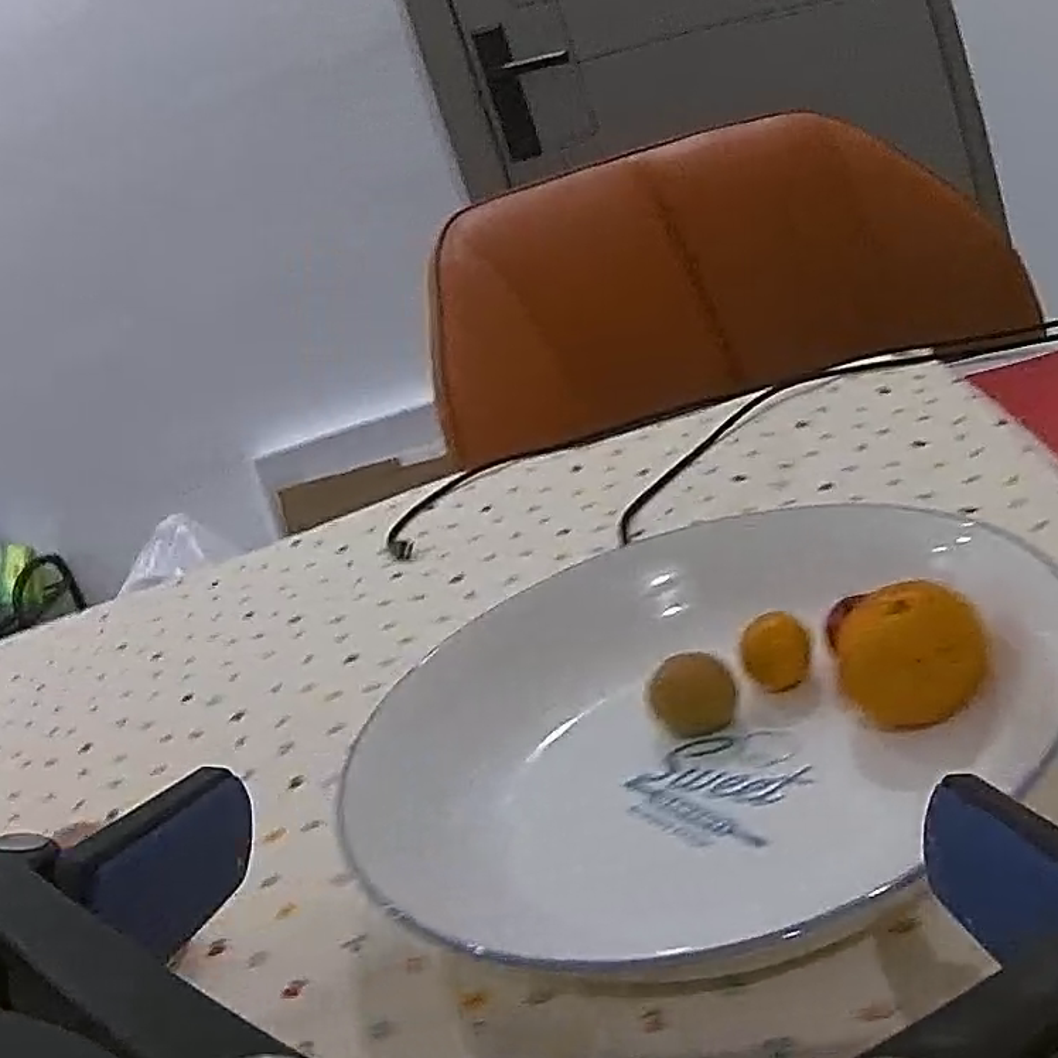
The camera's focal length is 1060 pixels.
How wide does the hand have to open to take the small yellow fruit at pixel 689,688? About 2.6 cm across.
Guess how far the orange at pixel 917,655 is from the lens. Approximately 27.3 cm.
How far is the white plate at pixel 516,802 to the orange at pixel 917,655? About 12.6 cm.
In this picture, how far from the camera is the white plate? 31.1 cm or so.
